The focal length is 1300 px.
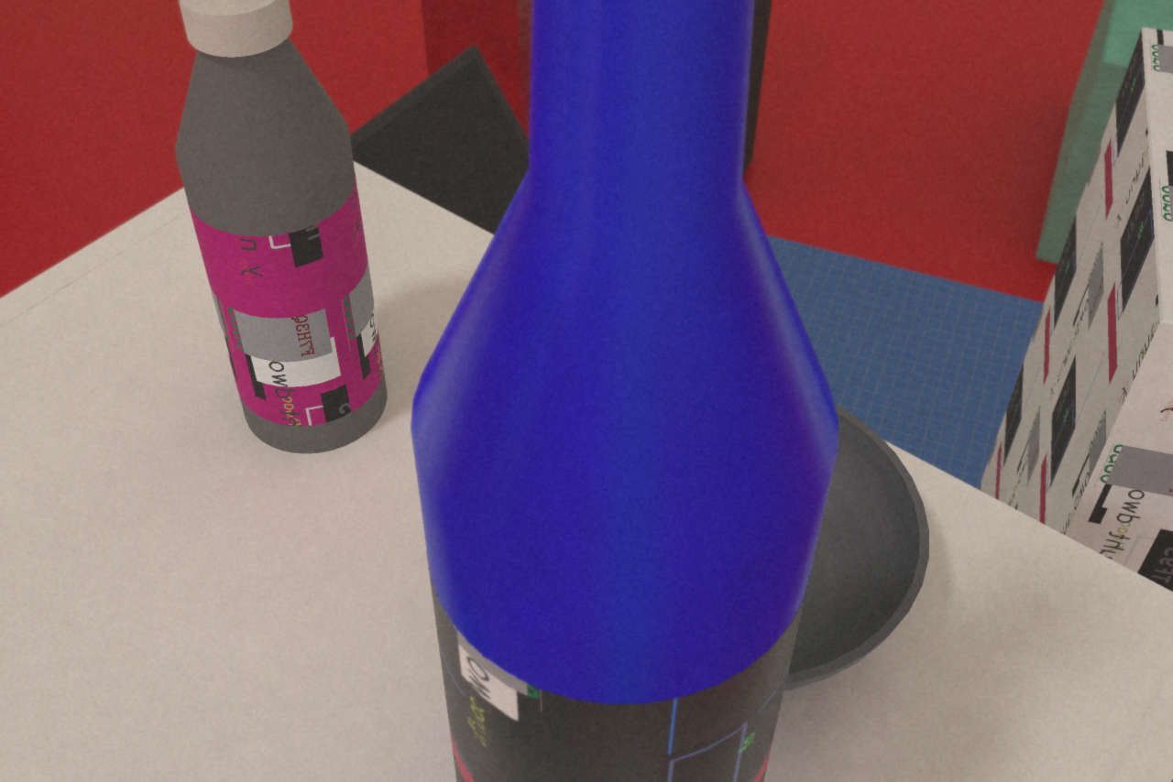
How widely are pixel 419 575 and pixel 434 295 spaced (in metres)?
0.140

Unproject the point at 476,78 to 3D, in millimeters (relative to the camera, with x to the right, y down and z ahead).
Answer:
(-93, -265, 1100)

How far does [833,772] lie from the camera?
385mm

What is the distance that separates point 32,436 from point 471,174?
654 mm

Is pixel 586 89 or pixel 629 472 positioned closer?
pixel 586 89

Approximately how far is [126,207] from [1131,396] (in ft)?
6.844

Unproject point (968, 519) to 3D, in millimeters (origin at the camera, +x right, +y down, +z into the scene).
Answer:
(133, 45, 452)

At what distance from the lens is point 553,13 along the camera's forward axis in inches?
6.51

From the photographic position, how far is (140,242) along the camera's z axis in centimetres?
55.2

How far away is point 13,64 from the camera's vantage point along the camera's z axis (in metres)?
2.570

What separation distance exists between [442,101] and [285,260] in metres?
0.696

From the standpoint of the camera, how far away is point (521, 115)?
2.136 metres

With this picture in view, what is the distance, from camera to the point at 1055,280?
648 mm

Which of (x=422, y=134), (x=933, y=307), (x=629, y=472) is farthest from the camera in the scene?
(x=933, y=307)

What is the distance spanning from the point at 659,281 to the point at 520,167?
961 mm

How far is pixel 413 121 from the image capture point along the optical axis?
1.050m

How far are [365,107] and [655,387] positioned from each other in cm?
238.8

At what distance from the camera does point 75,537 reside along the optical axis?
0.443 metres

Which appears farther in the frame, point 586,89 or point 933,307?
point 933,307

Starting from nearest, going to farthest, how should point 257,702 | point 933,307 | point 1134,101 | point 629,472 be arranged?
point 629,472 → point 257,702 → point 1134,101 → point 933,307

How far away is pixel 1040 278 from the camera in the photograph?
7.053ft

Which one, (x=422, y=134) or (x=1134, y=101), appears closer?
(x=1134, y=101)

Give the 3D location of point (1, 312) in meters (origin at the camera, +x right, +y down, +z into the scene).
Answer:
(-0.234, -0.031, 0.520)
